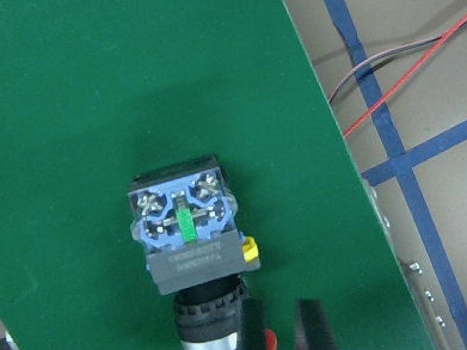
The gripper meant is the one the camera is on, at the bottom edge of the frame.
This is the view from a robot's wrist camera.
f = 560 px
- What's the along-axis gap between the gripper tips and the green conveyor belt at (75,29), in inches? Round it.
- ~2 inches
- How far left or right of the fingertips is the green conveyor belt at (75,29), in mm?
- left: 71 millimetres
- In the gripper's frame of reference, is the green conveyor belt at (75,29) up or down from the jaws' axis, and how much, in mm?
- up: 90 millimetres
